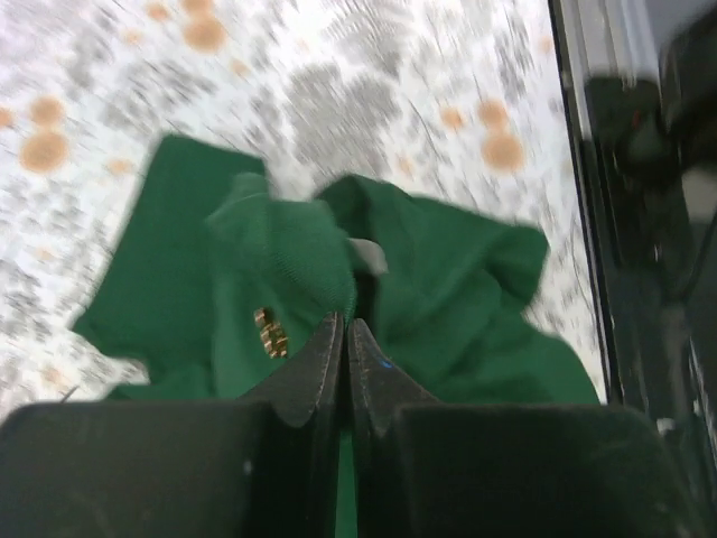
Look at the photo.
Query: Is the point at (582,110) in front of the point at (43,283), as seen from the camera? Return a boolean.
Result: False
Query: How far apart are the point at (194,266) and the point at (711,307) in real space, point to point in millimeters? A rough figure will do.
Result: 429 mm.
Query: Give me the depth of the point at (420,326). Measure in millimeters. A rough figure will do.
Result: 303 mm.
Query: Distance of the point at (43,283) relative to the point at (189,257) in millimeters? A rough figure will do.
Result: 116 mm.
